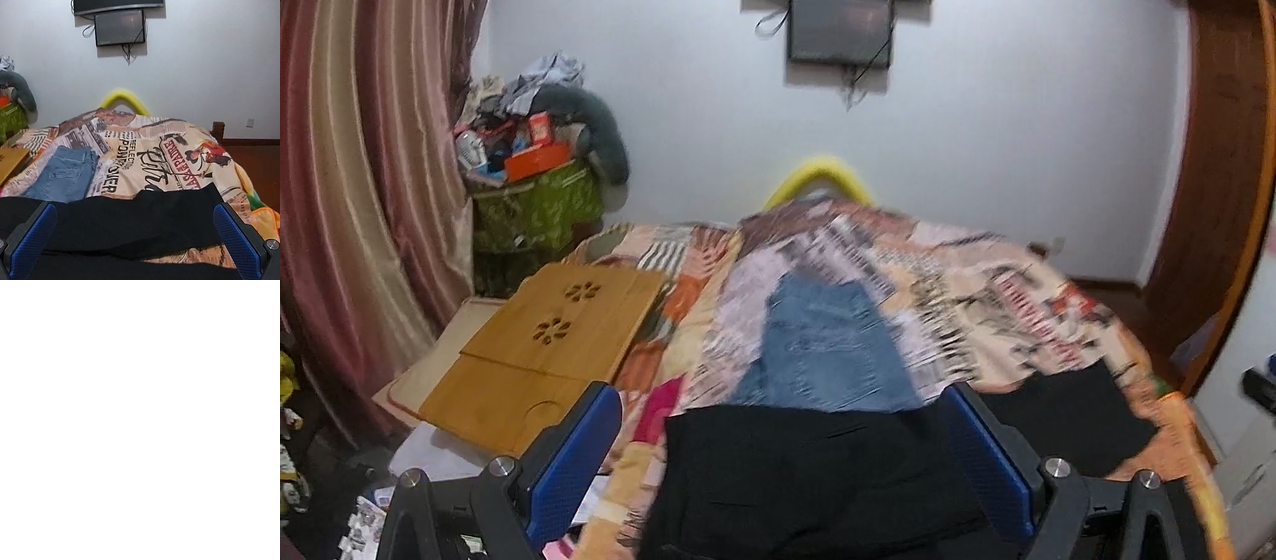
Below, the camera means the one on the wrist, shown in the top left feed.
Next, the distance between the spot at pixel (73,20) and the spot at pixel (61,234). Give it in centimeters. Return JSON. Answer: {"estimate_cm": 162}
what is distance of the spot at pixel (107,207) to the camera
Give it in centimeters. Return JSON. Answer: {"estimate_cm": 40}
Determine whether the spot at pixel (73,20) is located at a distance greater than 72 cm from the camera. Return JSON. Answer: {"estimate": true}
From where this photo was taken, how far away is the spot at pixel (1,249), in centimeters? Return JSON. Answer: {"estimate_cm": 6}
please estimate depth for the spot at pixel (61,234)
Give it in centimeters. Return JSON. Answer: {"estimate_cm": 32}
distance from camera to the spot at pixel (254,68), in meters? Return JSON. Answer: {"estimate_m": 1.40}
